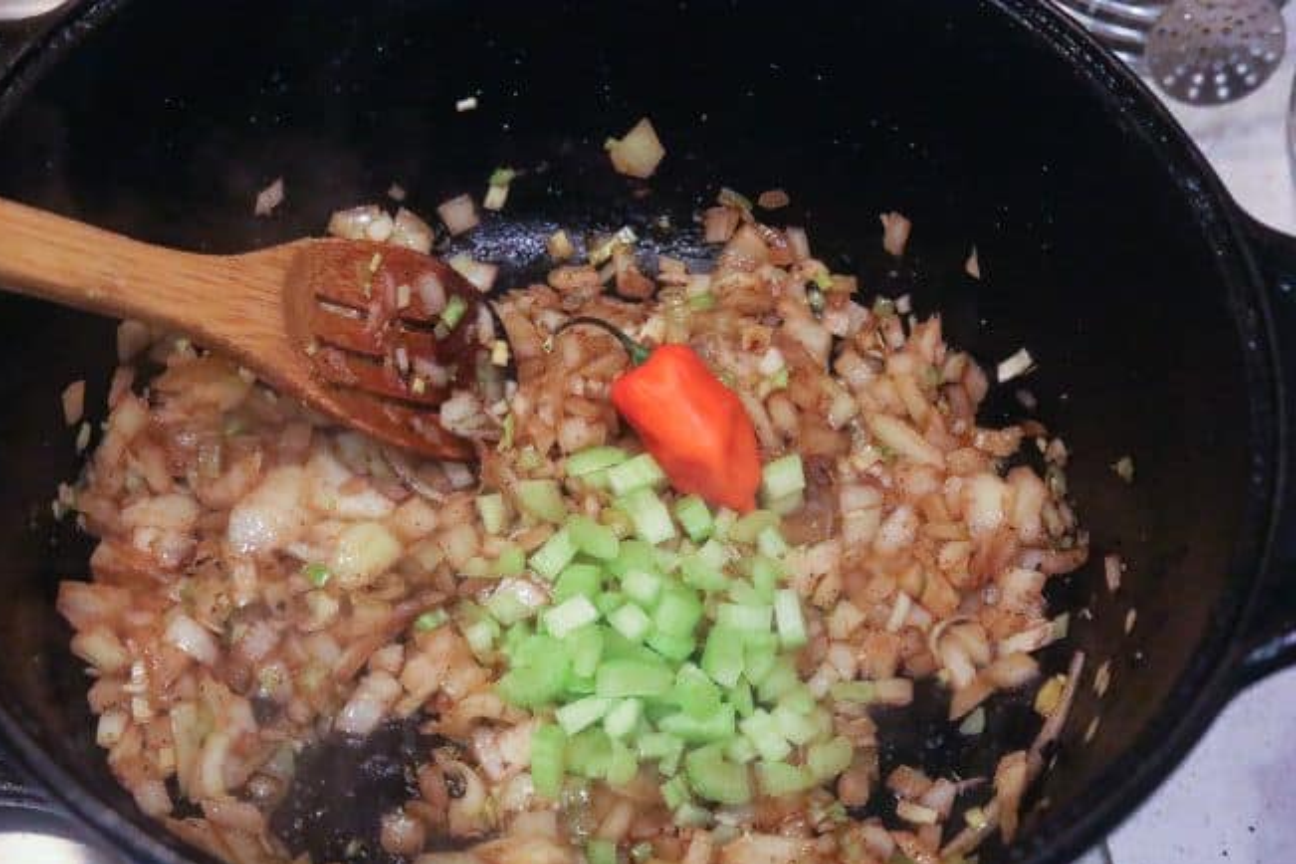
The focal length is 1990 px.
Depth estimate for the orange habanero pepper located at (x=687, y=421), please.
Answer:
The distance between the lens and the orange habanero pepper located at (x=687, y=421) is 45.9 cm.
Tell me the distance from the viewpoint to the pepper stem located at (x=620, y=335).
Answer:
The camera is separated from the pepper stem located at (x=620, y=335) by 49.0 cm.
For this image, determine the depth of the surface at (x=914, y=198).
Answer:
The surface at (x=914, y=198) lies at roughly 48.3 cm from the camera.
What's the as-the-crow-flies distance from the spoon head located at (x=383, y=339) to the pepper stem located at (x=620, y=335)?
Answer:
The vector from the spoon head located at (x=383, y=339) to the pepper stem located at (x=620, y=335) has a length of 6.3 cm.
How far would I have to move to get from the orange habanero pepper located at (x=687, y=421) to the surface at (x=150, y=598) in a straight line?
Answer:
Measured in 3D, the distance from the orange habanero pepper located at (x=687, y=421) to the surface at (x=150, y=598) is 13.1 cm.
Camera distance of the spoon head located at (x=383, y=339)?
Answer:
The distance between the lens and the spoon head located at (x=383, y=339) is 46.2 cm.
